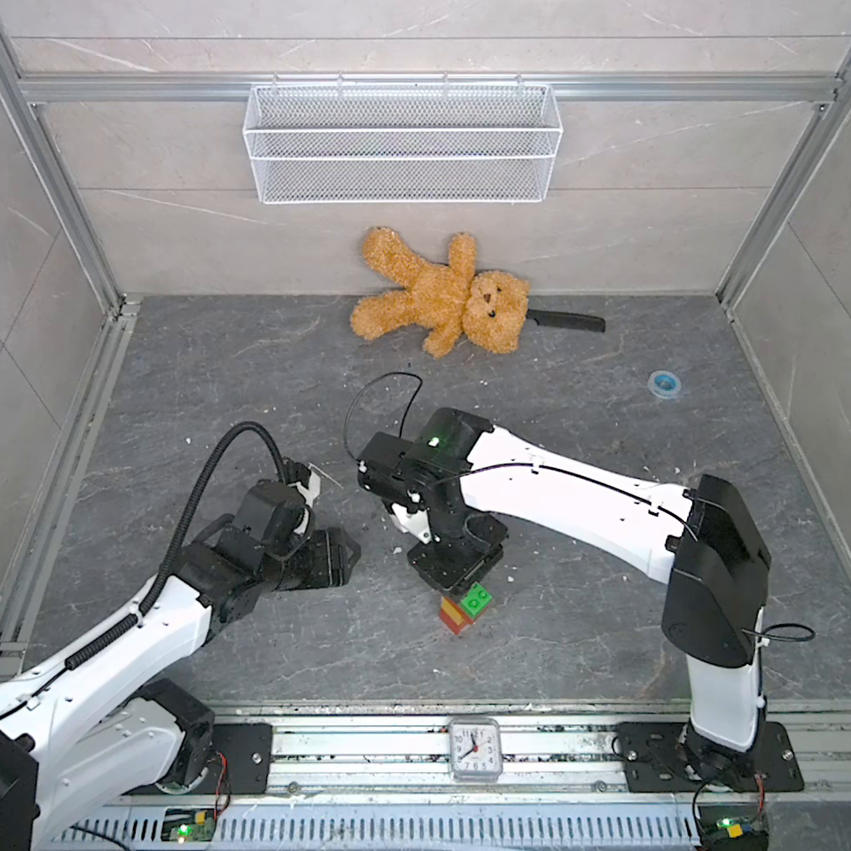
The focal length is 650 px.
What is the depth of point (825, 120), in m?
0.964
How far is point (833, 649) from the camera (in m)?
0.837
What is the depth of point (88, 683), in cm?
47.5
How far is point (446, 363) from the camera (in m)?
1.138
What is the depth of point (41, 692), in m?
0.456
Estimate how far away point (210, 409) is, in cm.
107.7
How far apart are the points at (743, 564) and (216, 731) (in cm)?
62.4
